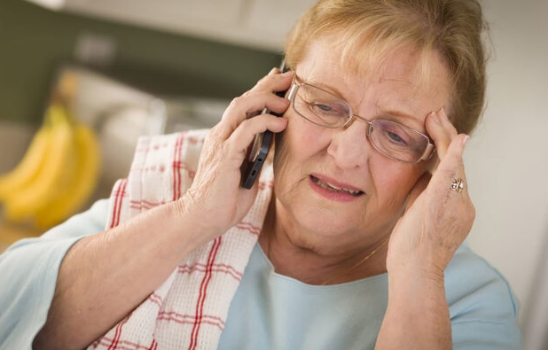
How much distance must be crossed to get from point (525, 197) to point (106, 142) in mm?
1372

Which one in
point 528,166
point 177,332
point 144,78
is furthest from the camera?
point 144,78

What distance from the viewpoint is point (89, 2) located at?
6.00ft

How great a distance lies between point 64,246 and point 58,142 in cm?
110

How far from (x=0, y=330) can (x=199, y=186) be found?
38cm

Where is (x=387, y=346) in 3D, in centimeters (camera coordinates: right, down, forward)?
(16, 25, 98)

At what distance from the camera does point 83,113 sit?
2.25m

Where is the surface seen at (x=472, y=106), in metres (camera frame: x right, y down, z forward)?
(0.35, -0.12, 1.17)

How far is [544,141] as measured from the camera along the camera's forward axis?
209 cm

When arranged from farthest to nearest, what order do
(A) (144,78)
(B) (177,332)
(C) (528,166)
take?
(A) (144,78) > (C) (528,166) > (B) (177,332)

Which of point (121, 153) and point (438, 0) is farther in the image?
point (121, 153)

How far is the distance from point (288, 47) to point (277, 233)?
34 centimetres

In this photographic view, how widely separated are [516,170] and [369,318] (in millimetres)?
1216

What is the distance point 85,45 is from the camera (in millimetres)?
2367

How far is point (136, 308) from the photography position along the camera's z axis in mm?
1085

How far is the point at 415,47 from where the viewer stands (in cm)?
107

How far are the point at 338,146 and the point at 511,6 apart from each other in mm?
1326

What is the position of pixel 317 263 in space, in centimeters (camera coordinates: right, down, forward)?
(8, 16, 120)

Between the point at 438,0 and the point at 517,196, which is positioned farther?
the point at 517,196

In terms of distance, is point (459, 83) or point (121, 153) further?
point (121, 153)

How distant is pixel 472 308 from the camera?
1.08 meters

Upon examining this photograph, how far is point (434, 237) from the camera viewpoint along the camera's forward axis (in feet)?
3.38

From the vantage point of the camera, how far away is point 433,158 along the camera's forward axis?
1130mm
